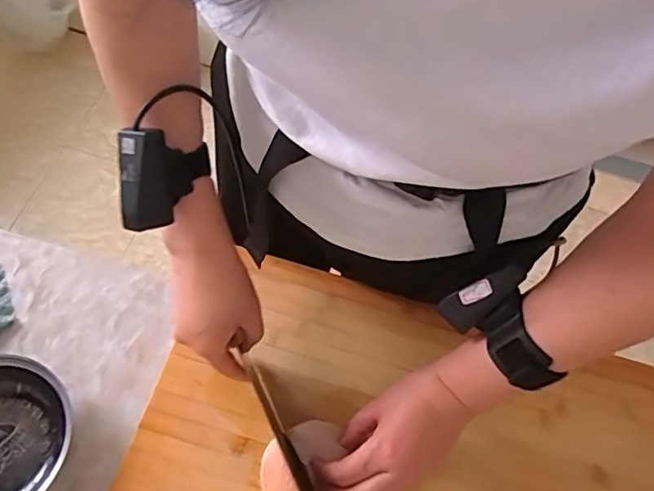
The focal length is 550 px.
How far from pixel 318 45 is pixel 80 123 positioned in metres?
1.660

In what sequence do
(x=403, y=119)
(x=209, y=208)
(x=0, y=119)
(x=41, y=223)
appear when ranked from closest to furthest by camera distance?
(x=403, y=119) → (x=209, y=208) → (x=41, y=223) → (x=0, y=119)

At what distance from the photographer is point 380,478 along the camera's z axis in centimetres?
44.4

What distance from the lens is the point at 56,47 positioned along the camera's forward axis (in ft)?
5.749

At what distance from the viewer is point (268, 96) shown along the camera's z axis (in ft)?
1.158

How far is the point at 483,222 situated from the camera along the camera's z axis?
39.8 cm

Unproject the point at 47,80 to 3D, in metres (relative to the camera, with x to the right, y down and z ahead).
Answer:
(-0.902, -0.532, 1.715)

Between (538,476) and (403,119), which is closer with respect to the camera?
(403,119)

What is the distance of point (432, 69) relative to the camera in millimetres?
217

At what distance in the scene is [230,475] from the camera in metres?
0.512

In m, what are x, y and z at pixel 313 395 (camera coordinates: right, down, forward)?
(-0.015, 0.151, 0.566)

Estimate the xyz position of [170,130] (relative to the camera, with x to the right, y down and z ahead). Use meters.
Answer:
(-0.113, -0.084, 0.391)

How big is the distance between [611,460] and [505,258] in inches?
11.72

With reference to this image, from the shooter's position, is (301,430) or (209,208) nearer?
(209,208)

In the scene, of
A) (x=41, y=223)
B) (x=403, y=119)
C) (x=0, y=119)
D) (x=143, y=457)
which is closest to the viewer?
(x=403, y=119)

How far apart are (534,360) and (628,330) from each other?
6.5cm

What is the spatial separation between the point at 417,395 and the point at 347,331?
0.149 m

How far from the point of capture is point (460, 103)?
0.738 feet

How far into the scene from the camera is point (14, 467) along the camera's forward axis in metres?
0.499

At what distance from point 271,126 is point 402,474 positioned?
28.4 cm

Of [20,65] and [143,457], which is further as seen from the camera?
[20,65]

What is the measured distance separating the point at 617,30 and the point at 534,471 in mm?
485

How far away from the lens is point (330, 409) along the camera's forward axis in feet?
1.843
